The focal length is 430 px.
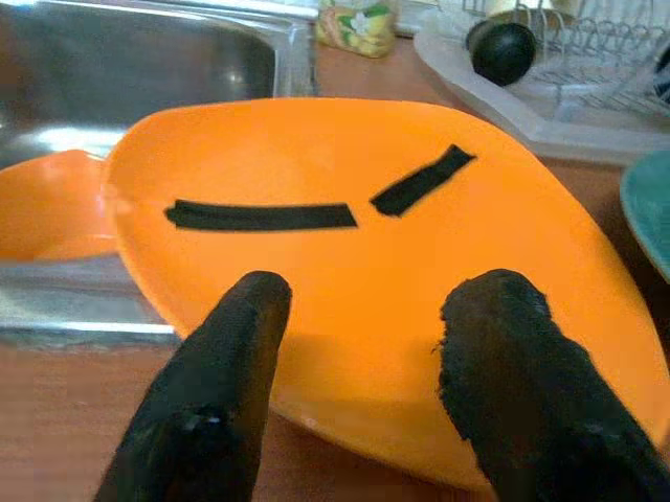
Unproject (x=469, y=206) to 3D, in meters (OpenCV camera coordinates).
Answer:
(0.070, -0.021, 0.217)

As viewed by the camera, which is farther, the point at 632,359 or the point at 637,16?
the point at 637,16

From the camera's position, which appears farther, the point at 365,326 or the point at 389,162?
the point at 389,162

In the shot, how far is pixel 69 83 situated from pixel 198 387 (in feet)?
1.685

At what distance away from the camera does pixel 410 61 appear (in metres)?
0.421

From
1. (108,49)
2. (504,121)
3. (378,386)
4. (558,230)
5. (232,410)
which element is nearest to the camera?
(232,410)

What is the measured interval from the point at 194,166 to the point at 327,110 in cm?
9.7

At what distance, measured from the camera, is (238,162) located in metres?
0.202

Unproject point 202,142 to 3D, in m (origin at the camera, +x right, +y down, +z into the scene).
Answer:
(-0.063, -0.050, 0.203)

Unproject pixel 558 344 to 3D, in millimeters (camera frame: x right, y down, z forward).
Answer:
(37, 16, 69)

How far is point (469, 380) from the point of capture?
0.085 m

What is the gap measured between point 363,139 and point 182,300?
151 mm

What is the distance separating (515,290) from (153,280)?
10.9cm

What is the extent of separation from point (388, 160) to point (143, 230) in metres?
0.136

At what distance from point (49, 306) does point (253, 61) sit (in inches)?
13.57

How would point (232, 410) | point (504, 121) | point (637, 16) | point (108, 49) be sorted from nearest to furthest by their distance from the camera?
point (232, 410), point (504, 121), point (108, 49), point (637, 16)

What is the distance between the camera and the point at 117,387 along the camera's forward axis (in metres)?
0.127

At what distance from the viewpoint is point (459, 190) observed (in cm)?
22.6

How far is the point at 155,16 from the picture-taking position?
1.396 feet

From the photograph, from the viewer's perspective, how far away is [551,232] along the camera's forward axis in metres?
0.204

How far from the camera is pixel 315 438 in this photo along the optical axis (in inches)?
4.81

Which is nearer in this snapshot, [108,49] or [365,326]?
[365,326]

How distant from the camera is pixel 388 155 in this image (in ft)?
0.786
